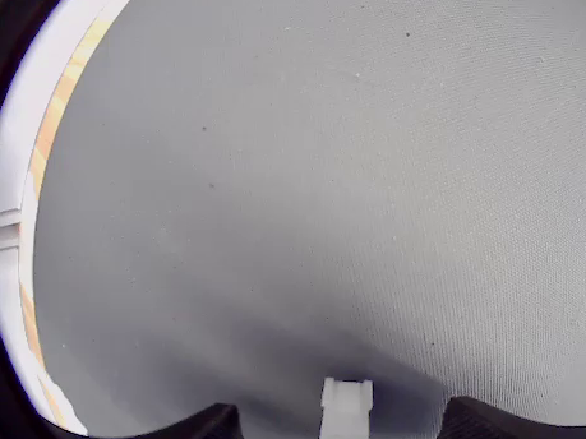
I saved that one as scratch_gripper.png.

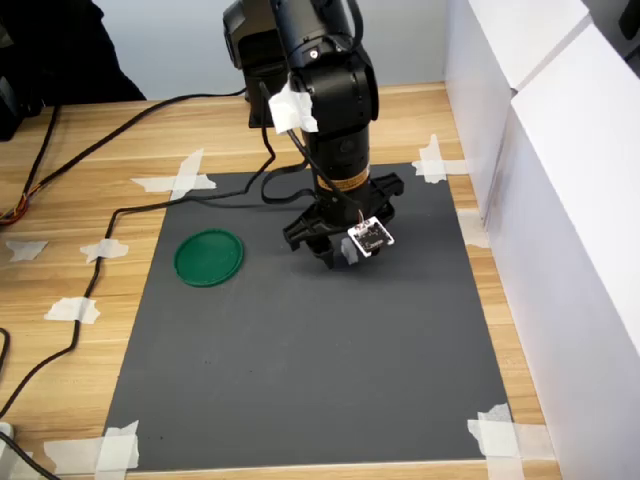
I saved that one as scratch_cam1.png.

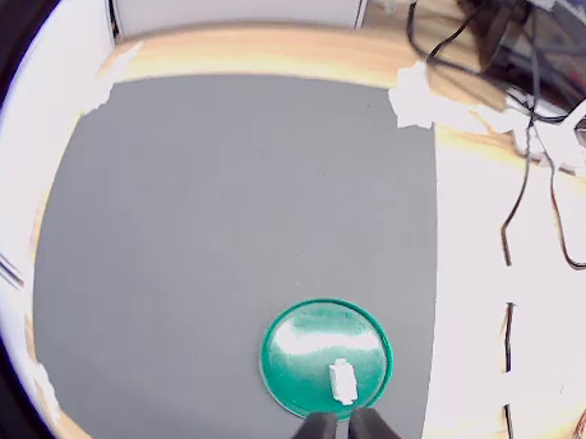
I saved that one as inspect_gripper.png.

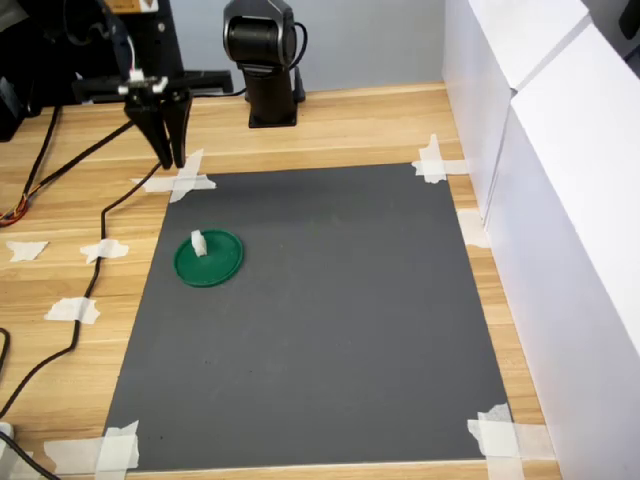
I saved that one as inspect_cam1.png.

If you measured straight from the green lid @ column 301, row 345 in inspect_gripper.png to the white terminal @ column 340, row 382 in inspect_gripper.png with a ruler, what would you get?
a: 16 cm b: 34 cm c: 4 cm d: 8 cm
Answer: c
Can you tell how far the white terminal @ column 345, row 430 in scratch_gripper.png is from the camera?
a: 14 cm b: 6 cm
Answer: b
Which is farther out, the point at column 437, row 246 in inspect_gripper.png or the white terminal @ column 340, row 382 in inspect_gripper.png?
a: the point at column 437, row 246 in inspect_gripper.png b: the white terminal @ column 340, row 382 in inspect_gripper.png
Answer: a
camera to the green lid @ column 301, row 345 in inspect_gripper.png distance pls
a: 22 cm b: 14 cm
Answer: a
